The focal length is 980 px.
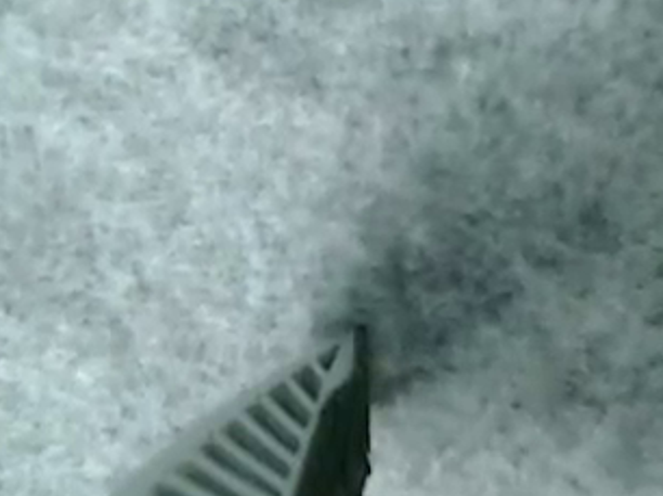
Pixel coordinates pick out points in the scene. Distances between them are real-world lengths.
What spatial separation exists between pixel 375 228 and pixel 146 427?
39mm

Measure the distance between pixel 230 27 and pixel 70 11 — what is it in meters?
0.02

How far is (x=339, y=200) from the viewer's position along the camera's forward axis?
110 millimetres

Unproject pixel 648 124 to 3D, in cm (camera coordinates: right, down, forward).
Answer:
(3.4, -1.3, 10.3)

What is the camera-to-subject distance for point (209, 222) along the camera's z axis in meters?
0.11

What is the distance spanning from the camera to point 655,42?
10.0cm

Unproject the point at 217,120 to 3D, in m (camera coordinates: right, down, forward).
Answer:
(-0.012, -0.014, 0.108)

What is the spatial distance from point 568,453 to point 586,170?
37 millimetres

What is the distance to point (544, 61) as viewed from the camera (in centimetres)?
10.2

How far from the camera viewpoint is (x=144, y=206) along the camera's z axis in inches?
4.44

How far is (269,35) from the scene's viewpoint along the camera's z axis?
0.10 metres

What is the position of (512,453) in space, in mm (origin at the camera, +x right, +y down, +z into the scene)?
(22, 25, 121)

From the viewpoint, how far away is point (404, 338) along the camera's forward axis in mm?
116

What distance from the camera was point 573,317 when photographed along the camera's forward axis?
113 mm

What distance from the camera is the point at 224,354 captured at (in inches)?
4.71

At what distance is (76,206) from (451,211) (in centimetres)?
4.2

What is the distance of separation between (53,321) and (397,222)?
0.04m
